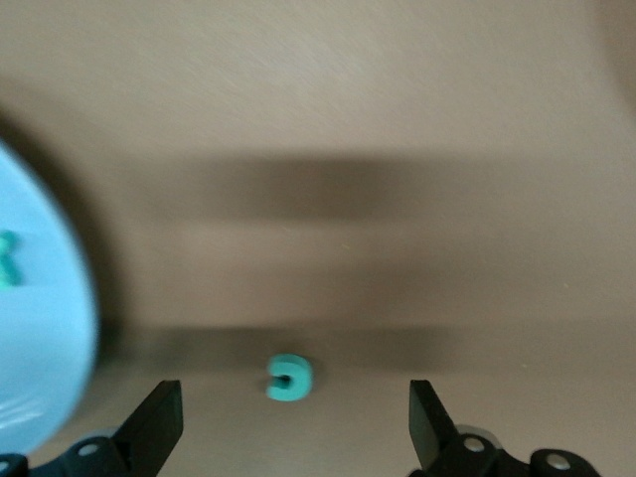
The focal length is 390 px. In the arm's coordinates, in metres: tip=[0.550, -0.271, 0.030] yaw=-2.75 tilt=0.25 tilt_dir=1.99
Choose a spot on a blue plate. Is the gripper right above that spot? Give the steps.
Blue plate: pixel (47, 295)
Going straight down, the gripper lands at: (300, 340)
Error right in the picture ≈ -0.118 m
Error up in the picture ≈ 0.032 m
Picture right, in the arm's axes = (cos(yaw), sin(yaw)) = (cos(-2.75), sin(-2.75)) = (-0.924, -0.382)
Picture up, in the arm's axes = (-sin(yaw), cos(yaw)) = (0.382, -0.924)
Move = error right * picture right + error up * picture up = -0.118 * (-0.924, -0.382) + 0.032 * (0.382, -0.924) = (0.121, 0.016) m
Target = tip + move = (0.550, -0.271) + (0.121, 0.016) = (0.671, -0.255) m
Distance to move = sqrt(0.121^2 + 0.016^2) = 0.122 m
Lined up (within 0.02 m)? 0.122 >= 0.02, so no
